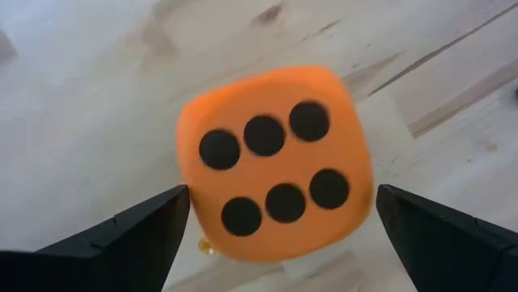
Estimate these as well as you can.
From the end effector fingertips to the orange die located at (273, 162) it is 0.6in.
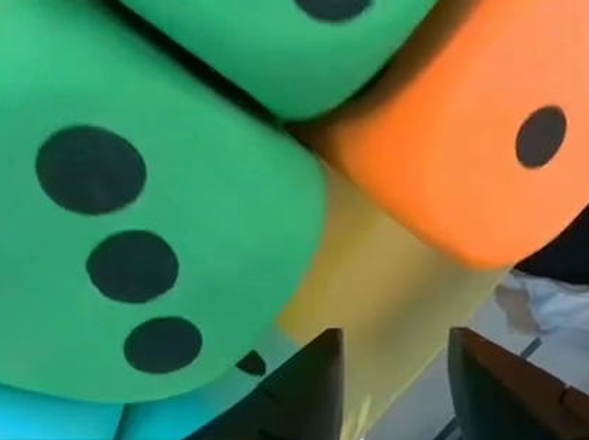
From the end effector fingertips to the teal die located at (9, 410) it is 3.5in.
